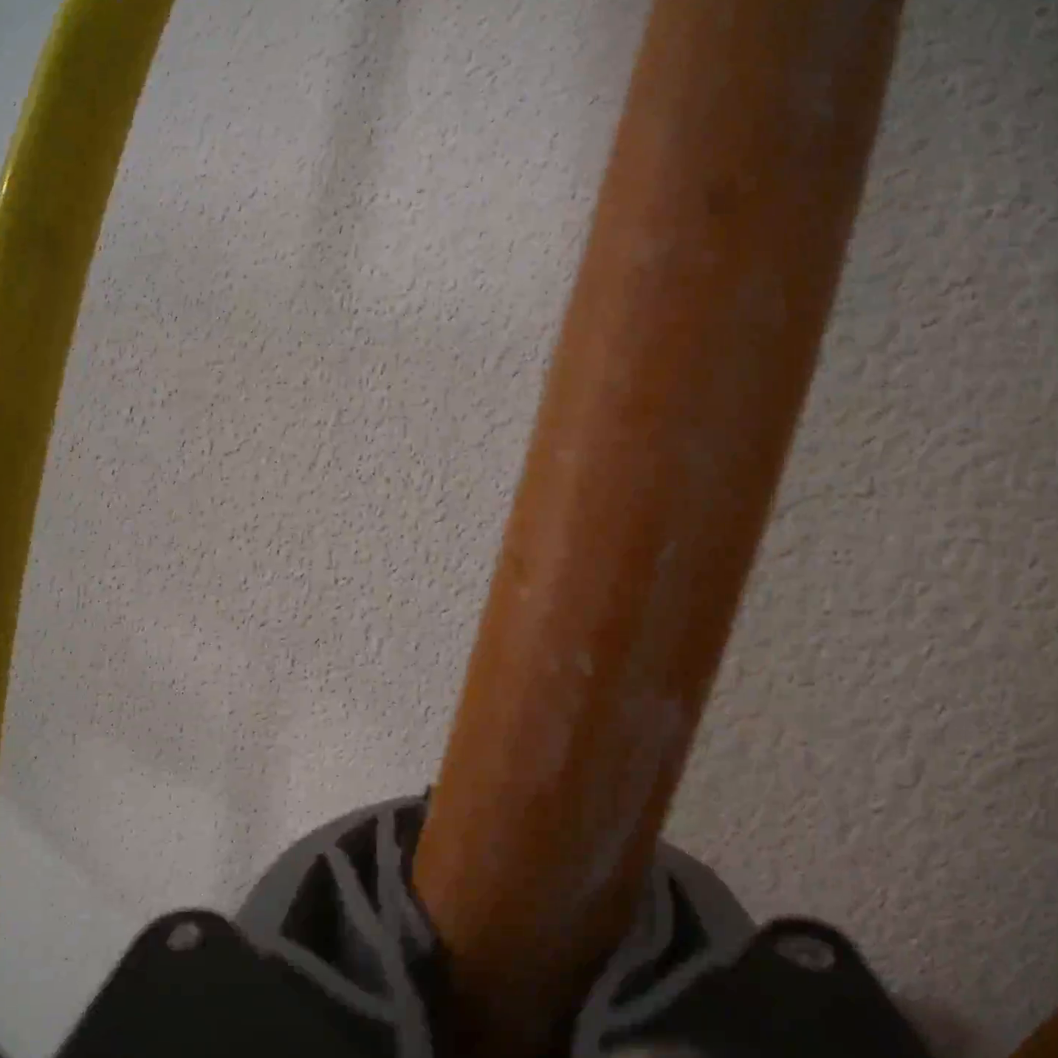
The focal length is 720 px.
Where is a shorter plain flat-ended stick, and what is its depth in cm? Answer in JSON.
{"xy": [681, 370], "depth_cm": 6.7}
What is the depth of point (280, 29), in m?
0.23
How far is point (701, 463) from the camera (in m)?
0.07
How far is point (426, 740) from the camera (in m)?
0.25
